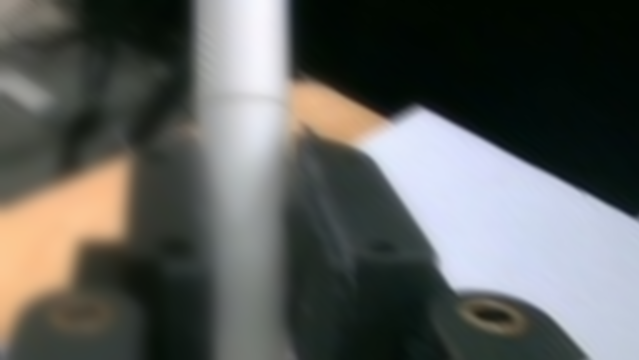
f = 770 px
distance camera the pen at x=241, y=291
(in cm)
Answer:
Approx. 10.2 cm.
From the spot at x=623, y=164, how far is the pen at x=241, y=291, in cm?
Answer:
Approx. 116.6 cm.
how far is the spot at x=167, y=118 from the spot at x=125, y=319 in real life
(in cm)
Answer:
Approx. 165.7 cm.
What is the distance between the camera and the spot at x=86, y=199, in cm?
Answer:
Approx. 44.8 cm.
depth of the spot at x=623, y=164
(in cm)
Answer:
Approx. 118.4 cm.
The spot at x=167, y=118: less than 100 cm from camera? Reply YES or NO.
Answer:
NO.
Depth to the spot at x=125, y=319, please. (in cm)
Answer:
Approx. 7.6 cm.
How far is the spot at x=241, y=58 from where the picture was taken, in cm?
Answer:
Approx. 10.7 cm.
